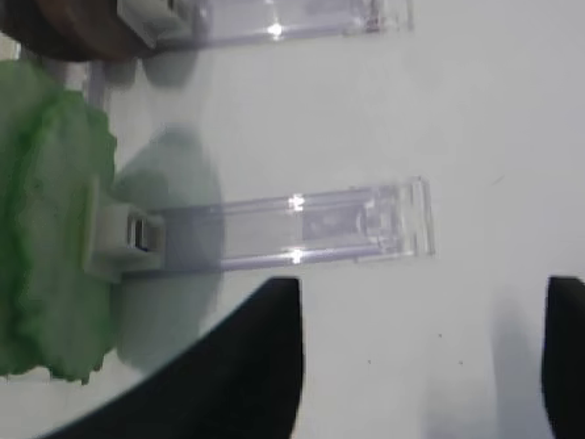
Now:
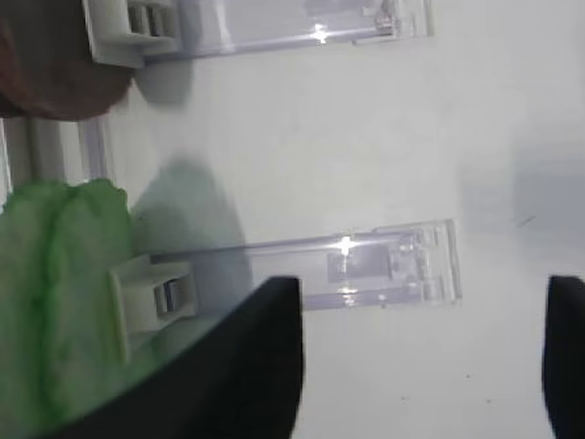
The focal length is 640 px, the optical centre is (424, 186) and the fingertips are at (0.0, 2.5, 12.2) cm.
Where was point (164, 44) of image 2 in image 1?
[177, 27]
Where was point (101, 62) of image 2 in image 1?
[122, 14]
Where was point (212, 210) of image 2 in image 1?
[194, 174]
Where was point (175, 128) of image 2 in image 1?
[172, 104]
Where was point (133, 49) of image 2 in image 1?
[149, 27]
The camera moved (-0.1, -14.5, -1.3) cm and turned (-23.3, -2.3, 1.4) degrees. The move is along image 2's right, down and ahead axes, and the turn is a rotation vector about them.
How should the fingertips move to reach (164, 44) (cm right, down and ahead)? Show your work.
Match in image 1: (177, 27)
Lens distortion: small
Corrected for the turn = (177, 27) rotated by (23.3, 2.3, -1.4) degrees = (149, -287)
Parallax in y = -287 − 44 = -331 px
Pixels from centre = -287 − 186 = -473 px
Depth = (focal length × move down − pixels from centre × move ahead) ÷ parallax = (640 × (-14.5) − (-473) × (-1.3)) ÷ (-331) = (-9280 − 614.9) ÷ (-331) = -9894.9 ÷ (-331) = 29.9 cm
Right of the camera ≈ -12.0 cm
Down from the camera ≈ -6.6 cm
Offset = (right, down, depth) − fingertips = (-12.0, -6.6, 29.9) − (0.0, 2.5, 12.2) = (-12.0, -9.1, 17.7) cm
If I closed now, would that point be between the fingertips? no
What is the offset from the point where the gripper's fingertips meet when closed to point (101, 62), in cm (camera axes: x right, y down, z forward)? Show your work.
Match in image 1: (122, 14)
Lens distortion: small
Corrected for the turn = (122, 14) rotated by (23.3, 2.3, -1.4) degrees = (81, -302)
Parallax in y = -302 − 62 = -364 px
Pixels from centre = -302 − 186 = -488 px
Depth = (focal length × move down − pixels from centre × move ahead) ÷ parallax = (640 × (-14.5) − (-488) × (-1.3)) ÷ (-364) = (-9280 − 634.4) ÷ (-364) = -9914.4 ÷ (-364) = 27.2 cm
Right of the camera = (x − centre x) × depth ÷ focal length = (101 − 424) × 27.2 ÷ 640 = -13.7 cm
Down from the camera = (y − centre y) × depth ÷ focal length = (62 − 186) × 27.2 ÷ 640 = -5.3 cm
Offset = (right, down, depth) − fingertips = (-13.7, -5.3, 27.2) − (0.0, 2.5, 12.2) = (-13.7, -7.8, 15.0) cm
If I closed now, would that point be between the fingertips? no
